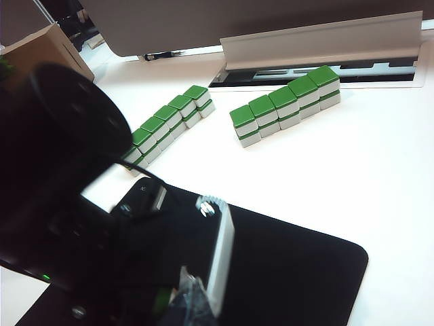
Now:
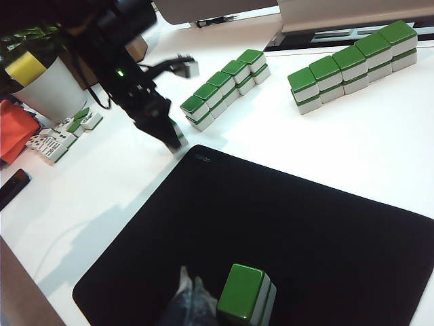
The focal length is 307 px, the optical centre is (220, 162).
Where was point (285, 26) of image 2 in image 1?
[228, 64]
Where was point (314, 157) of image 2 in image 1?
[255, 188]
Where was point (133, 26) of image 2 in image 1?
moved
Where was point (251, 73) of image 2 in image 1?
[197, 107]
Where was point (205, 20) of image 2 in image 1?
[153, 54]
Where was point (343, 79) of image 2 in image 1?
[278, 116]
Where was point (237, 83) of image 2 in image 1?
[183, 117]
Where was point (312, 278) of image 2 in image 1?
[254, 307]
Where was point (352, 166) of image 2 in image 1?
[288, 196]
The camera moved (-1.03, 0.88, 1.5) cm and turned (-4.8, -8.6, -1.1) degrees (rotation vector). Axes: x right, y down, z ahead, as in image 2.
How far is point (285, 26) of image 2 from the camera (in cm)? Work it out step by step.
Match in image 1: (228, 64)
Lens distortion: small
Without the rotation = (228, 64) rotated by (4.8, 8.6, 1.1) degrees = (278, 34)
Shift in y = 34 - 26 = 8 px, too small to triangulate
Depth ≈ 65.3 cm
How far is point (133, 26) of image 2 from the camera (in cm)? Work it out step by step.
Match in image 1: it moved, so can't triangulate
Depth ≈ 41.0 cm
